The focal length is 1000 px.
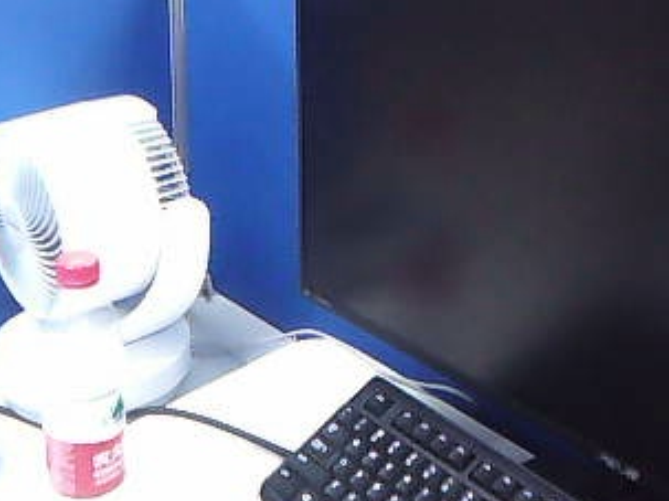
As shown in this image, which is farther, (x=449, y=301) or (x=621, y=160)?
(x=449, y=301)

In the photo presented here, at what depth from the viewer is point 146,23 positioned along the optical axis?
1119mm

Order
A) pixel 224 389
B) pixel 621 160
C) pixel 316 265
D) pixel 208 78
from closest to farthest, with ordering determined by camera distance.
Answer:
pixel 621 160 → pixel 316 265 → pixel 224 389 → pixel 208 78

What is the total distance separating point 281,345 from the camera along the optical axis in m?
1.120

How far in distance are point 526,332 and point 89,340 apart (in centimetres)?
31.4

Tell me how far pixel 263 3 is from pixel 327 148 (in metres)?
0.306

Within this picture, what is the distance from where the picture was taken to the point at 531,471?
2.576 feet

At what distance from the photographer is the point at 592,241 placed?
62.9 centimetres

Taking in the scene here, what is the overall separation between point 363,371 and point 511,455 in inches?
7.92

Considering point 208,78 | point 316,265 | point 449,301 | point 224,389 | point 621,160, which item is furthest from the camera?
point 208,78

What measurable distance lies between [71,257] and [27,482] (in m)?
0.227

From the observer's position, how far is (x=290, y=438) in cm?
91.3

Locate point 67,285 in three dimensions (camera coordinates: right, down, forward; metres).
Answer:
(-0.194, 0.026, 0.723)

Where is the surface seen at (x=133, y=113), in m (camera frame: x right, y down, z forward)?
(-0.197, -0.134, 0.969)

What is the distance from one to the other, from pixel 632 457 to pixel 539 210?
0.170m

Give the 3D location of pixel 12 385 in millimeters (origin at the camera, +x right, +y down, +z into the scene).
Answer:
(-327, 137, 1018)

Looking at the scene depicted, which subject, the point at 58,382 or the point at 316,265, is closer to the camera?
the point at 58,382

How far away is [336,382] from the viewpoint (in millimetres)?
993

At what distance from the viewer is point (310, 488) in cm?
81.8

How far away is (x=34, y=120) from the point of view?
93.9 centimetres

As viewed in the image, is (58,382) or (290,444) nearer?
(58,382)

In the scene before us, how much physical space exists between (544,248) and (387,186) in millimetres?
138

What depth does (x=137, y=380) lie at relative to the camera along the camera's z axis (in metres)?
0.984
